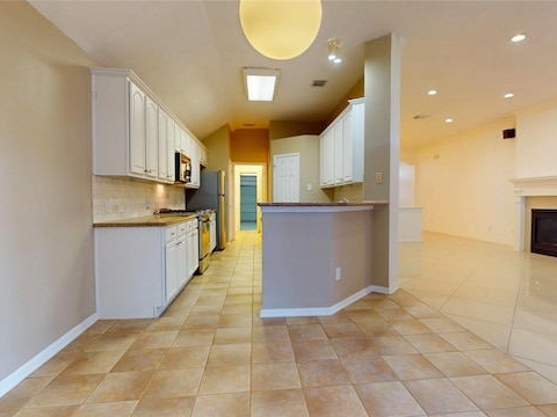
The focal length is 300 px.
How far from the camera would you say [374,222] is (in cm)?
356

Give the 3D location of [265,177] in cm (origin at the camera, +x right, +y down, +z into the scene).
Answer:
(-35, -83, 818)

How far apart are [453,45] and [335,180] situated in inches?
94.6

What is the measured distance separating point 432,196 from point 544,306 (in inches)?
282

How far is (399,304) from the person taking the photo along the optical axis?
3.13 m

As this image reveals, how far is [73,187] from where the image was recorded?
257 centimetres

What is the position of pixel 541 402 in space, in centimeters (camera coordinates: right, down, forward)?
(145, 107, 159)

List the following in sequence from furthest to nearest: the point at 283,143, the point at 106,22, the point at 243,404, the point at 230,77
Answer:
the point at 283,143
the point at 230,77
the point at 106,22
the point at 243,404

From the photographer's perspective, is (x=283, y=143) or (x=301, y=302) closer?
(x=301, y=302)

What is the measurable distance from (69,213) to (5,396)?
1.26 metres

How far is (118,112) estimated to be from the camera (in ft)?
9.47

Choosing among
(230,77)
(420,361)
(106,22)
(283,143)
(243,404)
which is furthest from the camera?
(283,143)

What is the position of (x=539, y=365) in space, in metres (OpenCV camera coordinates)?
(1.76, 1.06, 1.95)

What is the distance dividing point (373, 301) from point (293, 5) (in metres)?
2.84

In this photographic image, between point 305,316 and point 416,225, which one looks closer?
point 305,316

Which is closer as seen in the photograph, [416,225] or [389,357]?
[389,357]

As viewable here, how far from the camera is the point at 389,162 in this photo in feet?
11.1

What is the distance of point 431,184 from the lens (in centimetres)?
963

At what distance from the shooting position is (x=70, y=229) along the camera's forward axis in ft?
8.17

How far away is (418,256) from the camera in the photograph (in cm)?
558

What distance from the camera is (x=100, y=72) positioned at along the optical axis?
9.24 ft

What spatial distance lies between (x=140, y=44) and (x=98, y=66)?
1.67ft

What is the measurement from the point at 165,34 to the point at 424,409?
12.8ft
